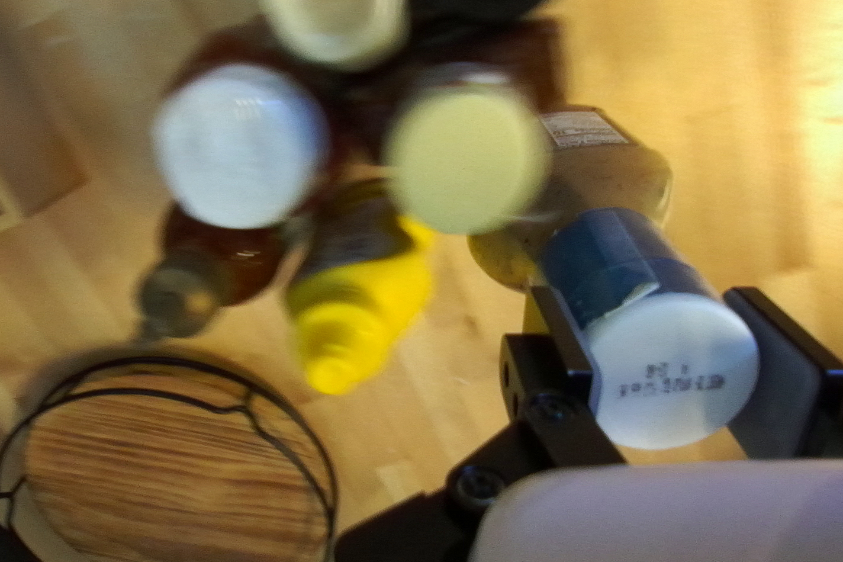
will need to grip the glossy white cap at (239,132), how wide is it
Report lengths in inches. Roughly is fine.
2 in.
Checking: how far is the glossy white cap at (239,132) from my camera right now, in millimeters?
199 mm.
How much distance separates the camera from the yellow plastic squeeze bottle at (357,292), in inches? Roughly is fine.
10 in.
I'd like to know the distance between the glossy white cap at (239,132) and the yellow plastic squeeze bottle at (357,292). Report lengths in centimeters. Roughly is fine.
8 cm.
